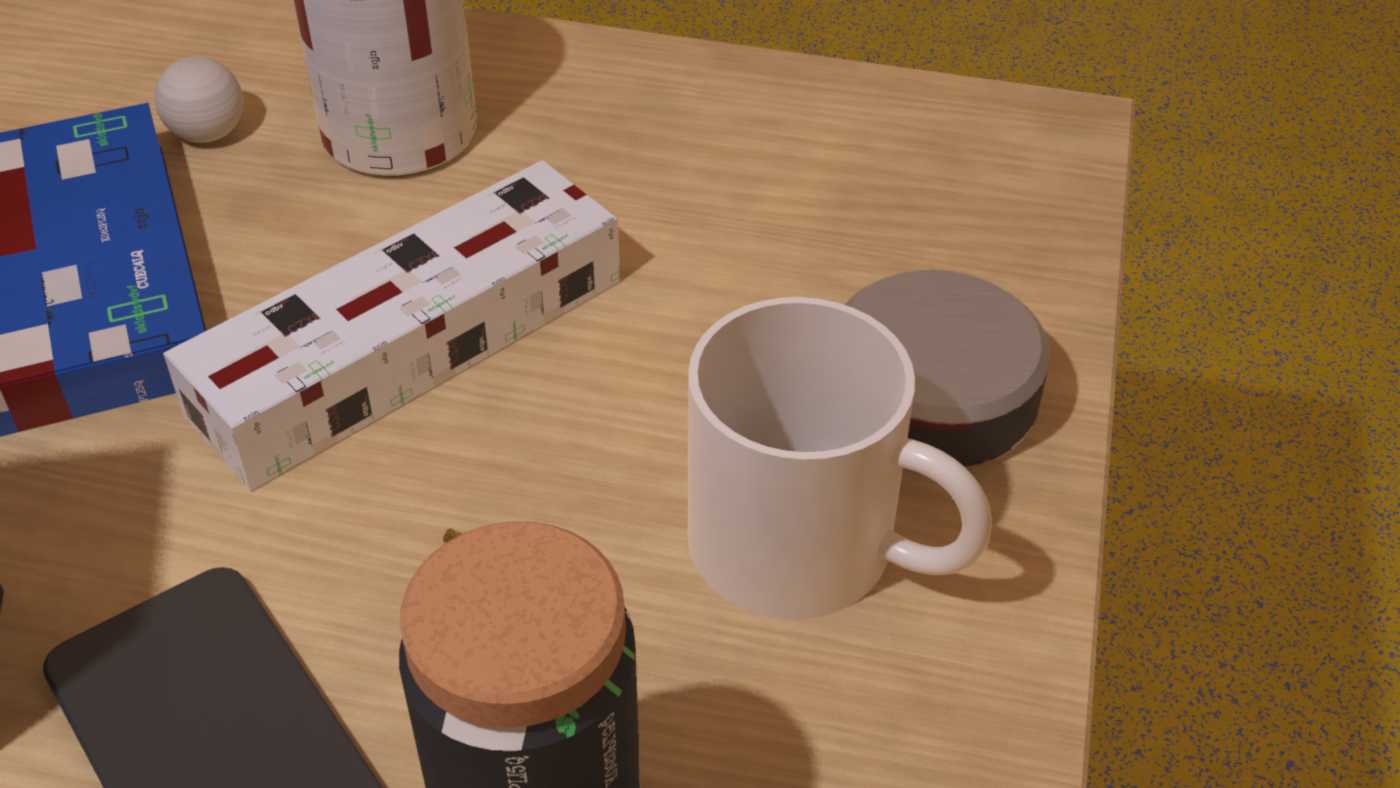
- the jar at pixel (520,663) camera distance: 16 in.
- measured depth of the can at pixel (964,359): 25 in.
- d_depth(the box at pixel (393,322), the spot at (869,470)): 4 in.
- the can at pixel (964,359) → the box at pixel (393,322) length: 9 in.
